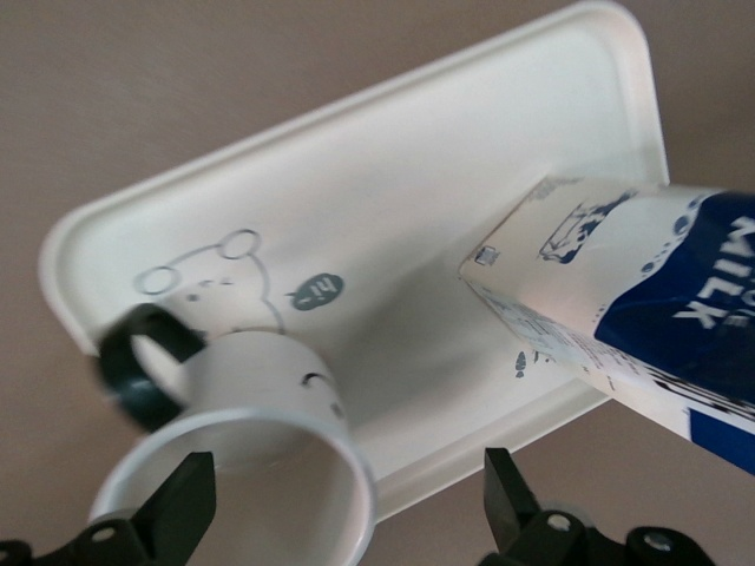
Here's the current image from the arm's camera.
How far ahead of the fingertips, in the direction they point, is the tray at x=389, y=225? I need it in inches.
Approximately 3.0 inches
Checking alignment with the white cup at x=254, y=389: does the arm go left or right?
Left
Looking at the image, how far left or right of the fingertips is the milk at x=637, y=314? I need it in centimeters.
Right by 9.0 centimeters
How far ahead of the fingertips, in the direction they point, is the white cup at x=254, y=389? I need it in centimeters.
Approximately 0.6 centimeters
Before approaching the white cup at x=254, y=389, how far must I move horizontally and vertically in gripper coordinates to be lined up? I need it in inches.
Left by 1.4 inches, up by 1.0 inches
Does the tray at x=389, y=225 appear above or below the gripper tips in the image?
Above
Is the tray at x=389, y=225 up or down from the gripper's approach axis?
Up
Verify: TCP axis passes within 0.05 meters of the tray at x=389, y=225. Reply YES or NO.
NO
